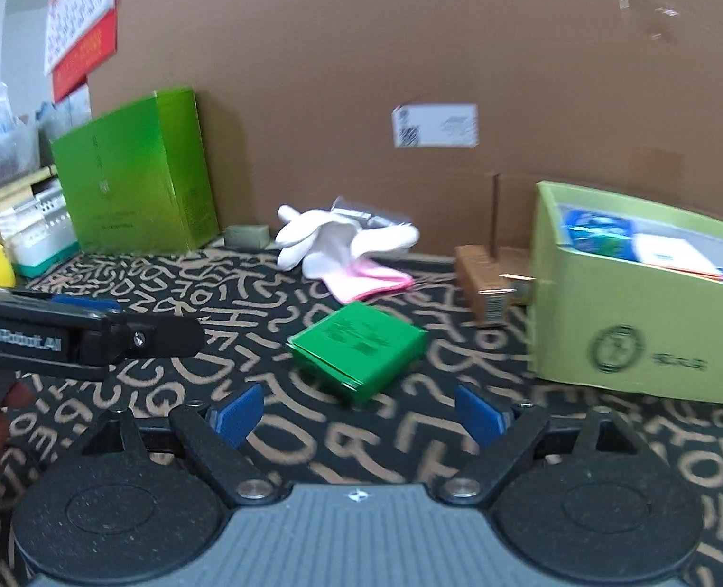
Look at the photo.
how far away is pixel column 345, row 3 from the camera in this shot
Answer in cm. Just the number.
26.4
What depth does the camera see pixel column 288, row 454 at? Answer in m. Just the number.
0.164
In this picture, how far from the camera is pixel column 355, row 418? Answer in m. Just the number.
0.185
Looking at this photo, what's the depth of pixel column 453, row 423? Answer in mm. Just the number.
177
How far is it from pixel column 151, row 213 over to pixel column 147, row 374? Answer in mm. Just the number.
261
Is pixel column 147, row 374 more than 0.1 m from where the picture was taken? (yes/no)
yes
